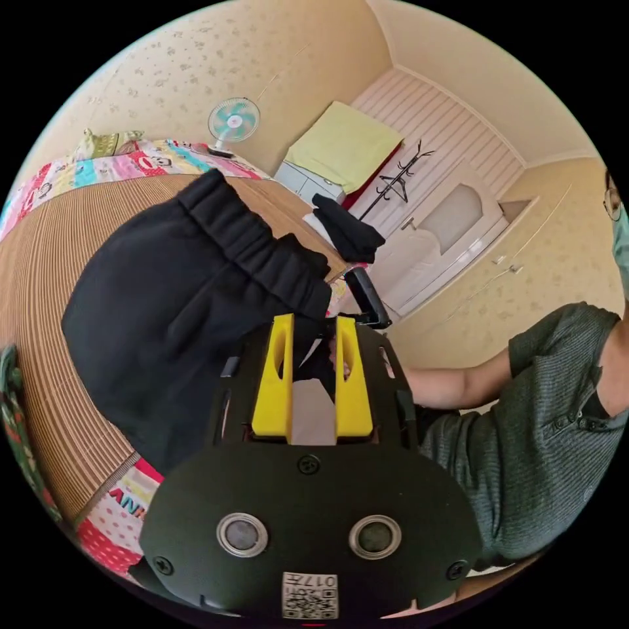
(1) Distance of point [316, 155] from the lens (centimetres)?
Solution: 173.1
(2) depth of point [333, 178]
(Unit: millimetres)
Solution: 1791
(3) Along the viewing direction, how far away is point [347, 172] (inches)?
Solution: 68.8
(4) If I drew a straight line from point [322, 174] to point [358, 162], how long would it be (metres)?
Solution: 0.462
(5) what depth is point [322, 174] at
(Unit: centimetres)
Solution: 180.3
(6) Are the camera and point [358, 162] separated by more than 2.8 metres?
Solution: no
